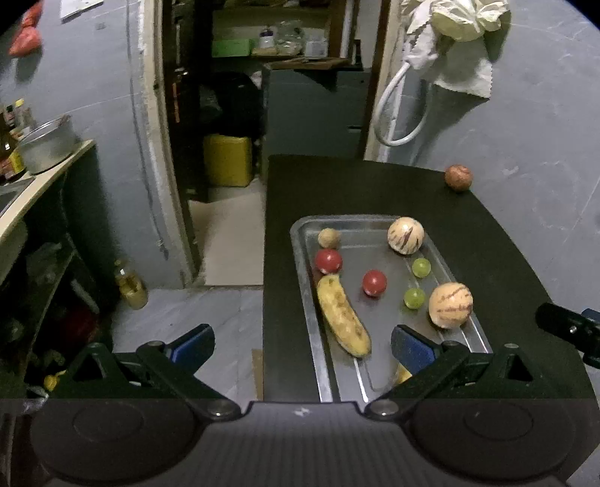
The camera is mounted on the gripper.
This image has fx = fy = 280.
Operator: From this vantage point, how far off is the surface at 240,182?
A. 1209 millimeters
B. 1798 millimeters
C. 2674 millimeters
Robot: B
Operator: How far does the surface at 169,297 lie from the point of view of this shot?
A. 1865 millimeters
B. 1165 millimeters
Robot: B
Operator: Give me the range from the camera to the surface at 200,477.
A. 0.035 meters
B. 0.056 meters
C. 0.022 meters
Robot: A
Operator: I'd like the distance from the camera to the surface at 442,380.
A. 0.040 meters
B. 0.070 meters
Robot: B
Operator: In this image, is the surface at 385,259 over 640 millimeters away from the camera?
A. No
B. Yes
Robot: A
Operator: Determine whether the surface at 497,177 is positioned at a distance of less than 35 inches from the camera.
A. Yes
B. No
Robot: A
